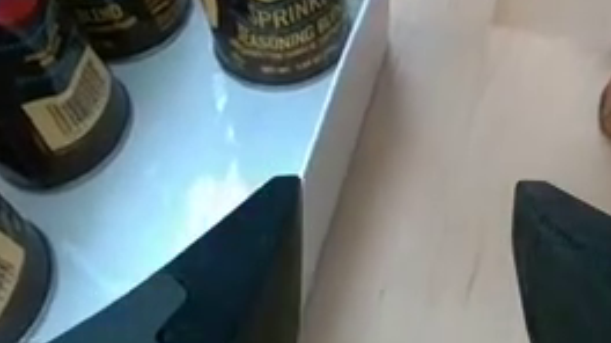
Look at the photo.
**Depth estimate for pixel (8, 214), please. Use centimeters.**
Roughly 21.2 cm

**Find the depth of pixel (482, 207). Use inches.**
Roughly 9.1 in

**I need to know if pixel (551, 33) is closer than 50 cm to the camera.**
Yes

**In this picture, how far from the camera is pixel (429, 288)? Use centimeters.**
Roughly 21.9 cm

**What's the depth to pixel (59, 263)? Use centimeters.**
Roughly 23.2 cm

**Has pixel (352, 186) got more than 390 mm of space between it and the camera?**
No

